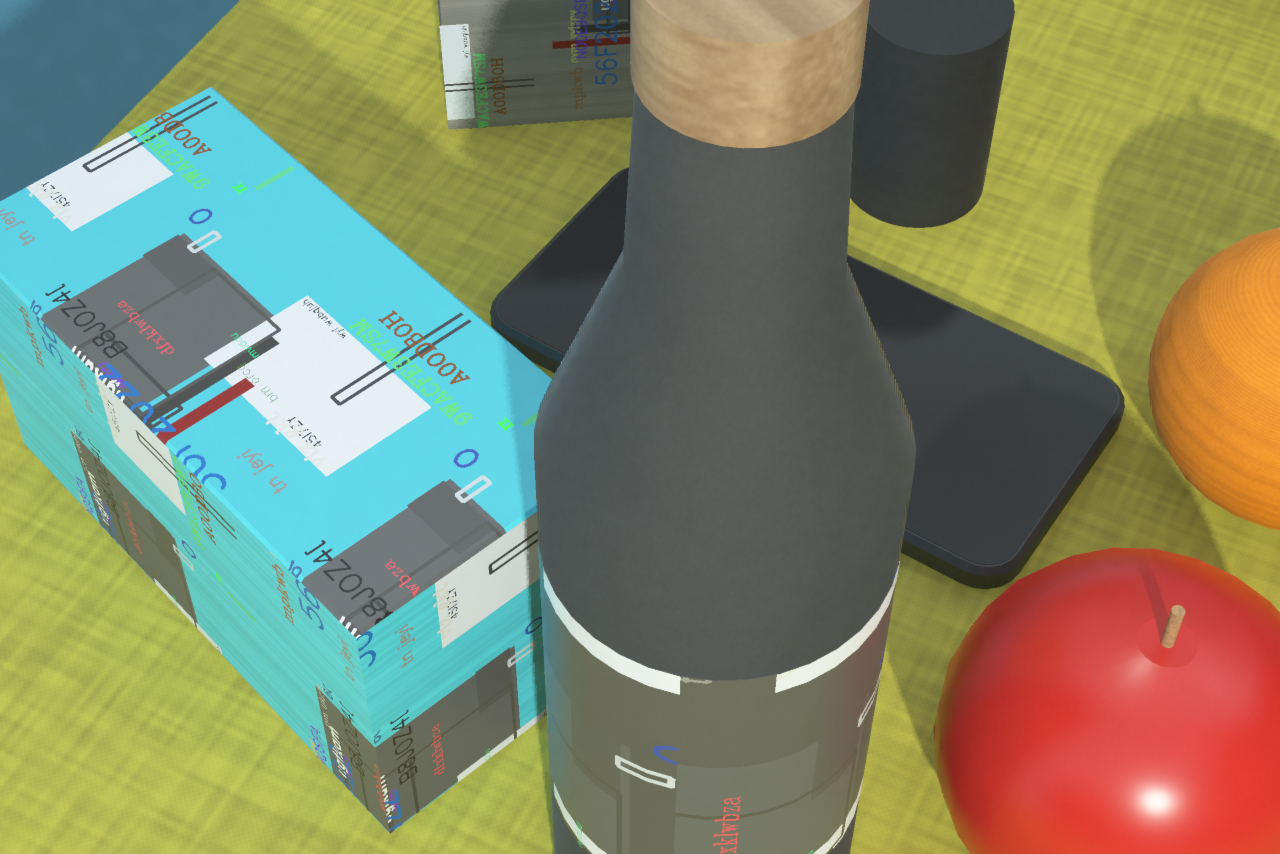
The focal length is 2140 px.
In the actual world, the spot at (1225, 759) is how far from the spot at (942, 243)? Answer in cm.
20.5 centimeters.

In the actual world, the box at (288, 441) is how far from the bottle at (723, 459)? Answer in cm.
13.8 centimeters.

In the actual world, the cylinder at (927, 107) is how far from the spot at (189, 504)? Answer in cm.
21.2 centimeters.

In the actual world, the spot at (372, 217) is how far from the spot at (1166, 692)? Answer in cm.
26.1 centimeters.

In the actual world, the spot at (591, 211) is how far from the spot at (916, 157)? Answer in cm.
8.4 centimeters.

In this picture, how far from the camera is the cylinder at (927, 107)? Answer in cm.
52.8 centimeters.

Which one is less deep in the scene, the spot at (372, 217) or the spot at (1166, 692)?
The spot at (1166, 692).

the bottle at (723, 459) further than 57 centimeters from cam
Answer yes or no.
No.

